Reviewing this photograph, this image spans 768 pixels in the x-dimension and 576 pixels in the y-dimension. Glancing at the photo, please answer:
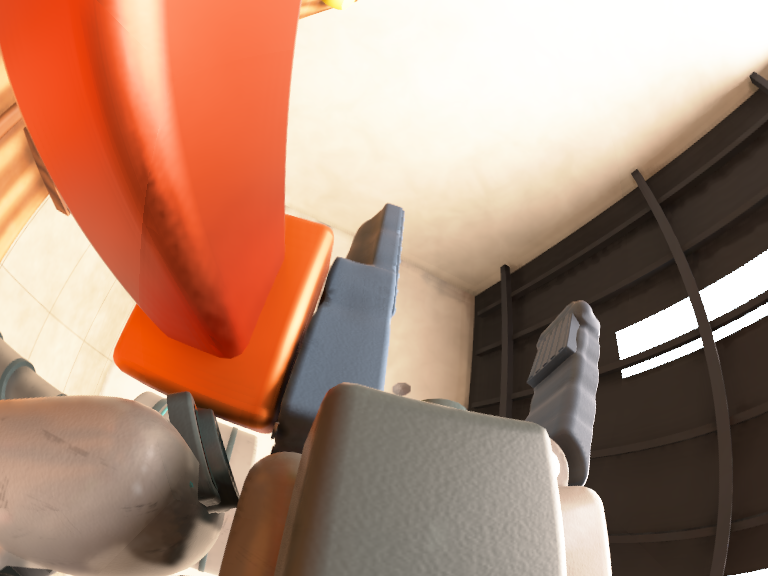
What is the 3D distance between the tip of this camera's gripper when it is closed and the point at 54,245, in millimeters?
1681

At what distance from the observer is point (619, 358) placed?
1800 millimetres

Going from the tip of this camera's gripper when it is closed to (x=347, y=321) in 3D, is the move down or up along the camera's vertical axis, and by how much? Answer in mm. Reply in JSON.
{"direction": "down", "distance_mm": 33}

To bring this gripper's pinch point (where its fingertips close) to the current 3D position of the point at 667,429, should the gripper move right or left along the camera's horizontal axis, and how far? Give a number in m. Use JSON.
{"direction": "right", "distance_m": 1.765}

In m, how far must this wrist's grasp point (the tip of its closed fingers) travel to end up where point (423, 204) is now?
2.862

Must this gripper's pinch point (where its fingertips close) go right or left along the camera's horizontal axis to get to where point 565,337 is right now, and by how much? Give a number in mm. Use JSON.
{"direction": "right", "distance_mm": 72}

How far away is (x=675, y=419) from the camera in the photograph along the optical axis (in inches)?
47.25

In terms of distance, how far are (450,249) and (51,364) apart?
358.1cm

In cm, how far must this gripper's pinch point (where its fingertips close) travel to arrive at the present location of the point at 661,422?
227.0

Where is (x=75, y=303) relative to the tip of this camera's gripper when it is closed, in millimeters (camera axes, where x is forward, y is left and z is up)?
(992, 1747, -112)

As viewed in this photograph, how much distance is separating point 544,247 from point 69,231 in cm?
381.8

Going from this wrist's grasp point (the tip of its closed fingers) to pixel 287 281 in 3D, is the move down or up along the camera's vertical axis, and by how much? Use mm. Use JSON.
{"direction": "down", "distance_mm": 23}

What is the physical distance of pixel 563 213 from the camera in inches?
101.00

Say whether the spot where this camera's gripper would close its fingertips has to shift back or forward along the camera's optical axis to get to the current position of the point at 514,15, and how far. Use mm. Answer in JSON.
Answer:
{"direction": "forward", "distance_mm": 1167}

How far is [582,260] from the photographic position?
2.437 m

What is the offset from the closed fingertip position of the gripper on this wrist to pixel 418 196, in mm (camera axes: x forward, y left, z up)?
(2662, -317, 829)

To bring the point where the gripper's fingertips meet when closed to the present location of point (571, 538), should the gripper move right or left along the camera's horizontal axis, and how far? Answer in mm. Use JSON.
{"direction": "right", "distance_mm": 33}

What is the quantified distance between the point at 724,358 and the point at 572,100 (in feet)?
6.638

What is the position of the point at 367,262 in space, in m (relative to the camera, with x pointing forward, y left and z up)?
(0.102, 0.005, 0.008)

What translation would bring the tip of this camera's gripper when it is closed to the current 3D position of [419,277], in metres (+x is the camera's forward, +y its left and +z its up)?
(3.502, -0.413, 0.099)
